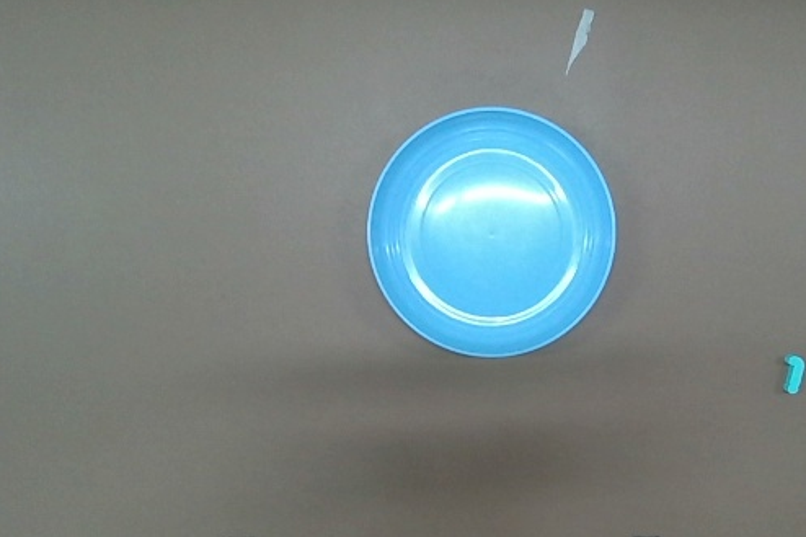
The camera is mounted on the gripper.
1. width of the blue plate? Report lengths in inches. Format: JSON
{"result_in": 7.8}
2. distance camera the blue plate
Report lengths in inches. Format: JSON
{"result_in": 20.4}
